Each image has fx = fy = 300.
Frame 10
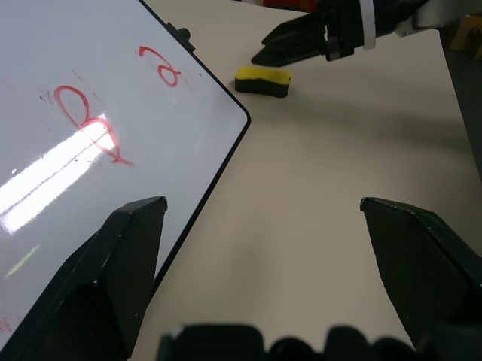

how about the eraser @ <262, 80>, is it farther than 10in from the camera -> yes
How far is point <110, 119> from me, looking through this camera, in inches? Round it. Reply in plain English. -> 8in, roughly.
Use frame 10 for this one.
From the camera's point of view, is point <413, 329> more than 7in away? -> no
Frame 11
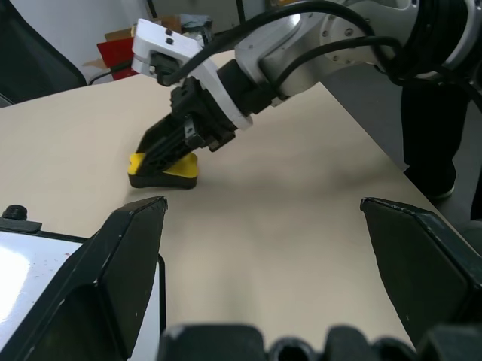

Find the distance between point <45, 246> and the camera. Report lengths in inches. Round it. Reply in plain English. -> Somewhere near 8in.
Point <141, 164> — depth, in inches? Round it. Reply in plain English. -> Its depth is about 11in.
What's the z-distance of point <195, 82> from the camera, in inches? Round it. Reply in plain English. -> Roughly 10in.
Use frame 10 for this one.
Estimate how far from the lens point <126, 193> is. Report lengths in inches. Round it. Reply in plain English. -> Somewhere near 7in.
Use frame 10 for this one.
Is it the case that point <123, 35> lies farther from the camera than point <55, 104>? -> yes
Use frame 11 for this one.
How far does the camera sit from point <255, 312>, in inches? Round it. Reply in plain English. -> Maybe 8in.
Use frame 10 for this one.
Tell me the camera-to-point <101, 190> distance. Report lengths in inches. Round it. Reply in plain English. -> I'd estimate 7in.
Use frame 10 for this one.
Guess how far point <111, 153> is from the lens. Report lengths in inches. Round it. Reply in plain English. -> Its depth is about 8in.
